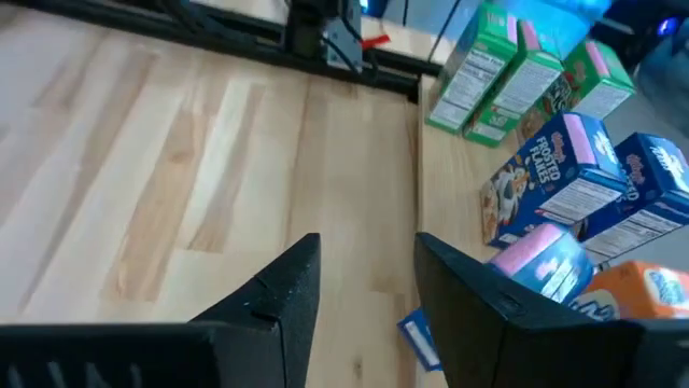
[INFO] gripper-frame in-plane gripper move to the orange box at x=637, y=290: 6.5 in to the right, 2.8 in down
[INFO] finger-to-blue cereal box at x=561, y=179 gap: 8.8 in
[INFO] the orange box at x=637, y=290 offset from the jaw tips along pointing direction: 3.1 in
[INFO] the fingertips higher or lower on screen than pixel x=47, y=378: higher
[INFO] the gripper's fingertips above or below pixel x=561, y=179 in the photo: below
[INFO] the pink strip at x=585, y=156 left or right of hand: right
